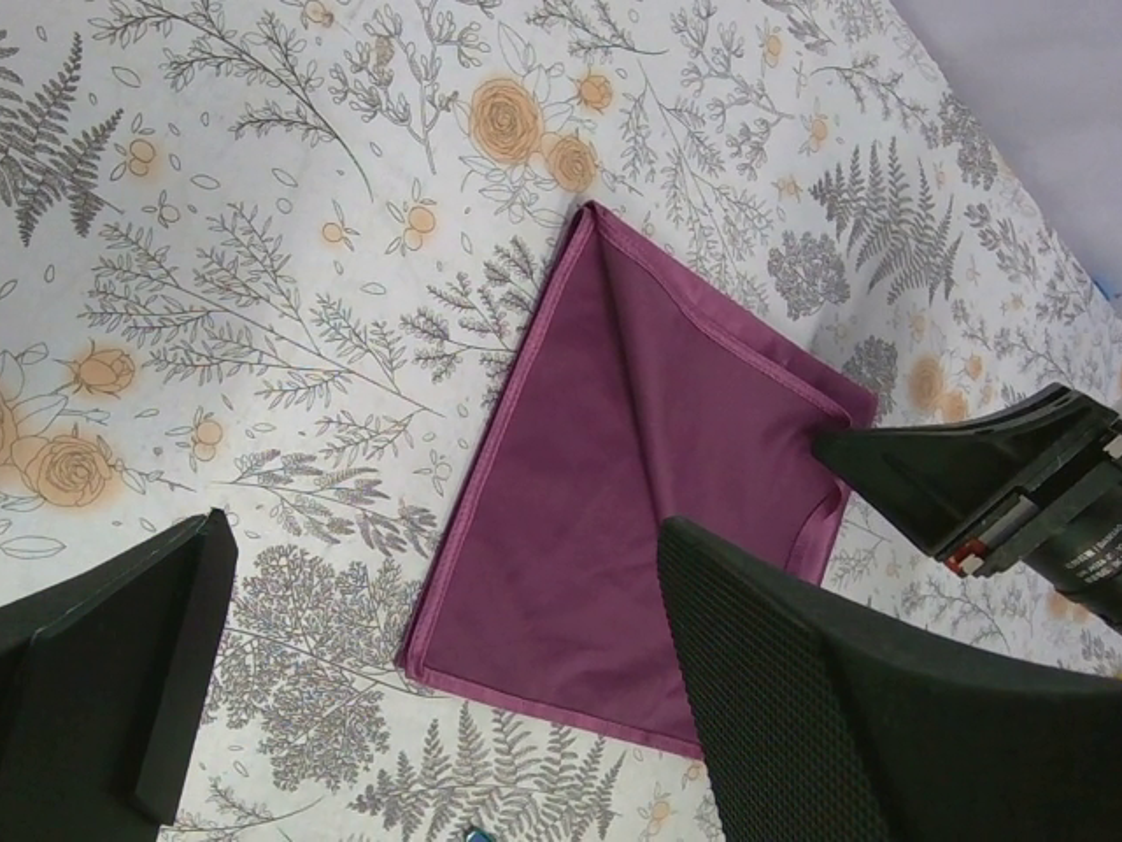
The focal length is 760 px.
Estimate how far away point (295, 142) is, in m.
0.309
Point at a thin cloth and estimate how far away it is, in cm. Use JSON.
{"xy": [667, 404], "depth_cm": 40.5}
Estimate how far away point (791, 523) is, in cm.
45.4
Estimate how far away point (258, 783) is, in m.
0.320
